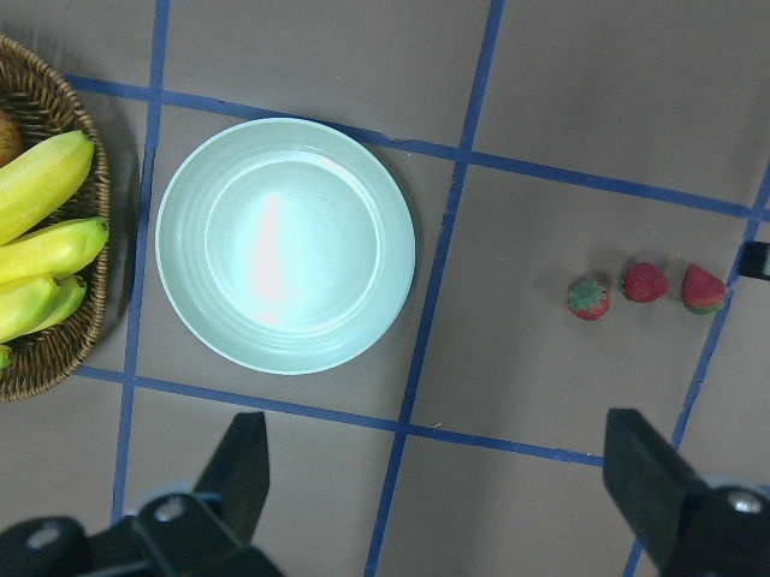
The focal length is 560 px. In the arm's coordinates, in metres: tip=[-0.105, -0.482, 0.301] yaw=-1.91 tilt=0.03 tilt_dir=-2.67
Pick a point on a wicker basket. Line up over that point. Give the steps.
Wicker basket: pixel (39, 99)
Going straight down, the gripper lands at: (410, 256)
Error right in the picture: about -0.272 m
Error up in the picture: about 0.121 m
Picture right, in the arm's axes = (cos(yaw), sin(yaw)) = (cos(-1.91), sin(-1.91)) = (-0.333, -0.943)
Picture up, in the arm's axes = (-sin(yaw), cos(yaw)) = (0.943, -0.333)
Move = error right * picture right + error up * picture up = -0.272 * (-0.333, -0.943) + 0.121 * (0.943, -0.333) = (0.205, 0.216) m
Target = tip + move = (-0.105, -0.482) + (0.205, 0.216) = (0.100, -0.266) m
Length of the move = sqrt(0.205^2 + 0.216^2) = 0.298 m
Lined up to begin with (within 0.02 m)? 0.298 >= 0.02, so no
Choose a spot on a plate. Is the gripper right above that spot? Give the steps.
Plate: pixel (284, 233)
Going straight down, the gripper lands at: (410, 256)
Error right in the picture: about -0.098 m
Error up in the picture: about 0.017 m
Picture right, in the arm's axes = (cos(yaw), sin(yaw)) = (cos(-1.91), sin(-1.91)) = (-0.333, -0.943)
Picture up, in the arm's axes = (-sin(yaw), cos(yaw)) = (0.943, -0.333)
Move = error right * picture right + error up * picture up = -0.098 * (-0.333, -0.943) + 0.017 * (0.943, -0.333) = (0.049, 0.087) m
Target = tip + move = (-0.105, -0.482) + (0.049, 0.087) = (-0.056, -0.395) m
Length of the move = sqrt(0.049^2 + 0.087^2) = 0.100 m
Lined up (within 0.02 m)? 0.100 >= 0.02, so no
